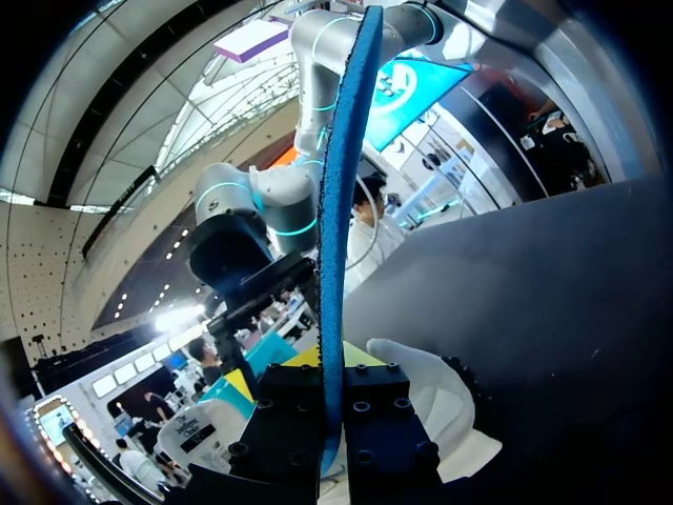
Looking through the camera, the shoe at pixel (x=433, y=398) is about 10 cm away.
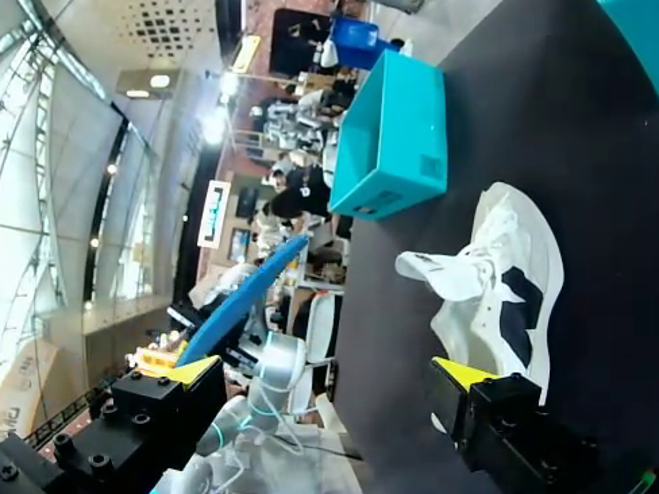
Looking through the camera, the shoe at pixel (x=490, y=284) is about 24 cm away.
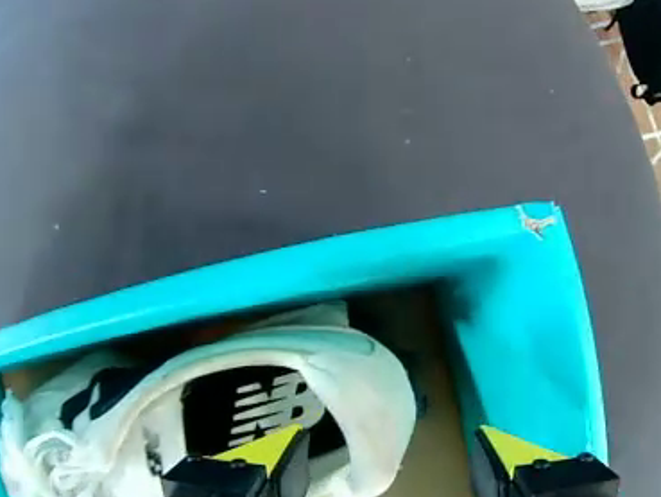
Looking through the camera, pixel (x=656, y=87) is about 63 cm away.
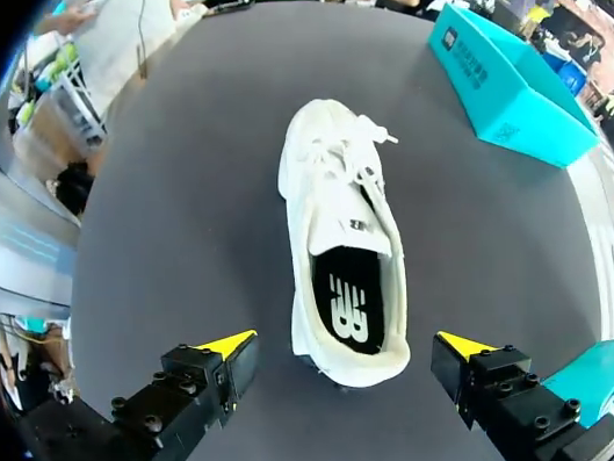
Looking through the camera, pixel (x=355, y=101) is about 33 cm away.
